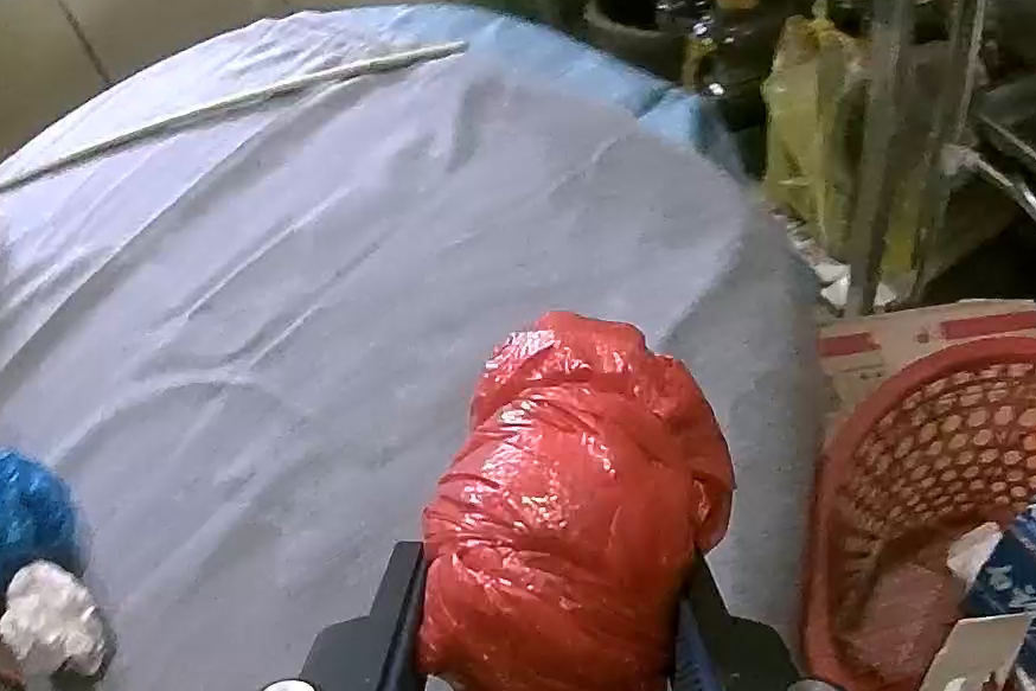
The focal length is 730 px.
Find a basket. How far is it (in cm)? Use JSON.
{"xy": [909, 465], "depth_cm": 34.3}
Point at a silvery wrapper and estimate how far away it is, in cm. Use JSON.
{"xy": [963, 660], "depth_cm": 28.2}
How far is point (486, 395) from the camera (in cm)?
12.9
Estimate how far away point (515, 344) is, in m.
0.132
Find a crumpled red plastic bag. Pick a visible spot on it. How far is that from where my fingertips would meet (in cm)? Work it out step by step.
Where the fingertips would meet: at (538, 565), depth ≈ 13.1 cm
Crumpled red plastic bag: at (571, 571), depth ≈ 9.6 cm
Ahead = object depth - fingertip depth = 9.6 - 13.1 = -3.5 cm
Right of the fingertips ≈ 0.5 cm
Down from the fingertips ≈ -0.8 cm
Total distance = √(ahead² + right² + down²) = √((-3.5)² + 0.5² + (-0.8)²) = 3.6 cm
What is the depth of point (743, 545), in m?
0.223
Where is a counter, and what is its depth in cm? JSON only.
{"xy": [305, 275], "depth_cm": 35.4}
